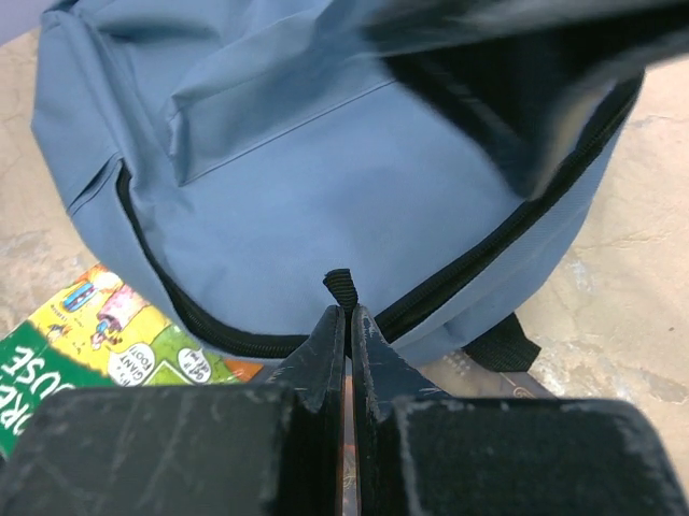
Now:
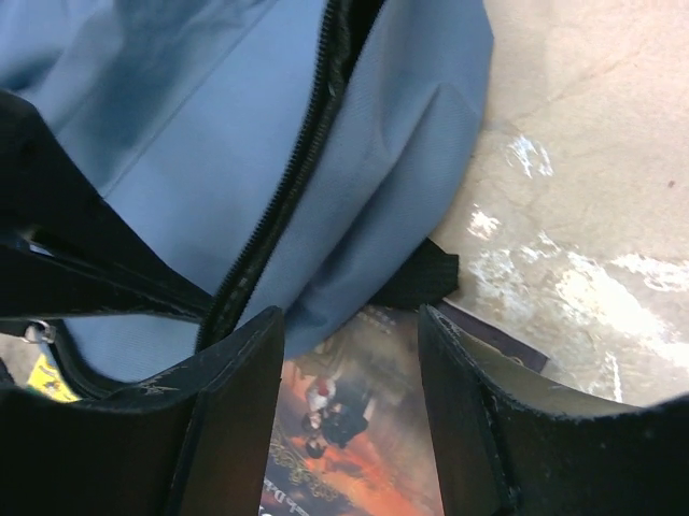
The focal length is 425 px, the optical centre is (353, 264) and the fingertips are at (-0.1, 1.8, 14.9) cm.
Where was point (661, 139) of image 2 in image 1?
[669, 297]
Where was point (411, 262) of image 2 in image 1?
[502, 332]
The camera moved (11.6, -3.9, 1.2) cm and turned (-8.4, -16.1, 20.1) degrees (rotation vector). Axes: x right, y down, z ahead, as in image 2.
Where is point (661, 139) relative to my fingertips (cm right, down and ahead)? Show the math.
In image 1: (669, 297)
Lens distortion: small
With the camera's turn undone = (669, 297) rotated by (8.4, 16.1, -20.1) degrees = (896, 60)
Parallax in x = 896 - 661 = 235 px
Pixels from centre = 896 - 353 = 543 px
Depth = (focal length * move right - pixels from centre * move ahead) / parallax = (425 * 11.6 - 543 * 1.2) / 235 = (4930 - 651.6) / 235 = 4278.4 / 235 = 18.2 cm
Right of the camera: about 13.4 cm
Down from the camera: about -5.5 cm
From the fingertips = (right, down, depth) - fingertips = (13.4, -5.5, 18.2) - (-0.1, 1.8, 14.9) = (13.5, -7.3, 3.3) cm
Between the fingers? no
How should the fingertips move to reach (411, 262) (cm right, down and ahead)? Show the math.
In image 1: (502, 332)
Lens distortion: small
With the camera's turn undone = (502, 332) rotated by (8.4, 16.1, -20.1) degrees = (658, 189)
Parallax in x = 658 - 411 = 247 px
Pixels from centre = 658 - 353 = 305 px
Depth = (focal length * move right - pixels from centre * move ahead) / parallax = (425 * 11.6 - 305 * 1.2) / 247 = (4930 - 366) / 247 = 4564 / 247 = 18.5 cm
Right of the camera = (x - centre x) * depth / focal length = (411 - 353) * 18.5 / 425 = 2.5 cm
Down from the camera = (y - centre y) * depth / focal length = (262 - 264) * 18.5 / 425 = -0.1 cm
From the fingertips = (right, down, depth) - fingertips = (2.5, -0.1, 18.5) - (-0.1, 1.8, 14.9) = (2.6, -1.9, 3.6) cm
Between the fingers? no
